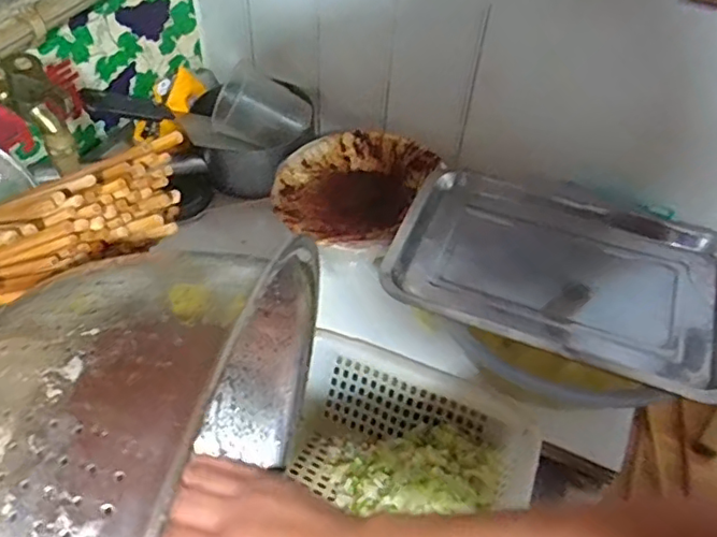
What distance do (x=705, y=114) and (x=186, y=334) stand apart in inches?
23.75

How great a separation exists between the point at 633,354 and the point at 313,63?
505 millimetres

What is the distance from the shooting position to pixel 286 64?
81.0 centimetres

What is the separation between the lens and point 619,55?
639mm

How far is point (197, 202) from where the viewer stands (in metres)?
0.820

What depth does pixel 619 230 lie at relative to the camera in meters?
0.628

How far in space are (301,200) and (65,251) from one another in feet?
1.312

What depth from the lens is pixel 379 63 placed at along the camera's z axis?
73.9 cm

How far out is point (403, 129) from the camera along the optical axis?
781mm

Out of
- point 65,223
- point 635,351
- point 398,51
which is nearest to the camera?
point 65,223

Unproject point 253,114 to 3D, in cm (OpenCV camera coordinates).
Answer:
(-13.0, -19.0, 75.5)

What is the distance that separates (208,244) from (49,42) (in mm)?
269

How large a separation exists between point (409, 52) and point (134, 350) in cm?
60.0

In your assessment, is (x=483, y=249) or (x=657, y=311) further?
(x=483, y=249)

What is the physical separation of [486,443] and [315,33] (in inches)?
19.98

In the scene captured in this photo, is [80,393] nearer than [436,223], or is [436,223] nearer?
[80,393]

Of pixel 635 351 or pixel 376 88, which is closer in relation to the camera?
pixel 635 351

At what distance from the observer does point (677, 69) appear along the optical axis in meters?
0.612

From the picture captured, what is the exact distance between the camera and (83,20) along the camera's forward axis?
25.84 inches

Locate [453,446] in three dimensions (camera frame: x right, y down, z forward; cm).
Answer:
(8.8, 16.7, 59.1)

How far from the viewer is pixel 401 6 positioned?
682mm

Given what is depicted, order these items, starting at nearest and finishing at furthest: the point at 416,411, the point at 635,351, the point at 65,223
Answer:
the point at 65,223 → the point at 635,351 → the point at 416,411

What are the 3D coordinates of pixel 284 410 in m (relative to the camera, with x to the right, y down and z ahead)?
(-0.049, 0.094, 0.405)
